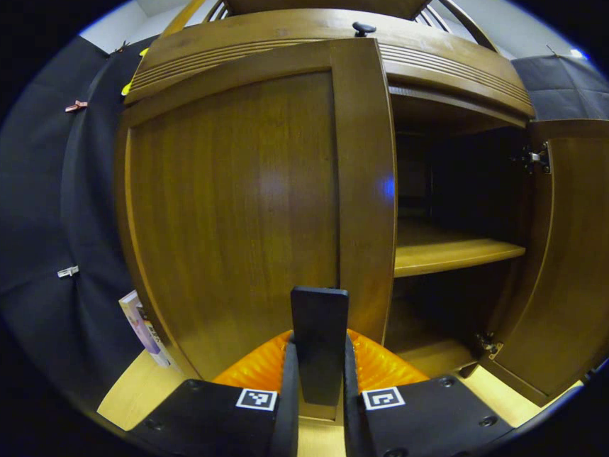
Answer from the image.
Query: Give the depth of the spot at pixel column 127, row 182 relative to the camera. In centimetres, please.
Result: 12.6
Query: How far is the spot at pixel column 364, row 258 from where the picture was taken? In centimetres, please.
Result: 11.5
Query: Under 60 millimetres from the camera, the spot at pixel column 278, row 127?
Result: Nope.
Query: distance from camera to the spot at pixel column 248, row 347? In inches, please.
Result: 6.0
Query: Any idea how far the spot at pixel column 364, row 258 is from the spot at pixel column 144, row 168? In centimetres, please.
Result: 15.7
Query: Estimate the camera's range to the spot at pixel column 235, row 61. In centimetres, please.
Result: 9.7
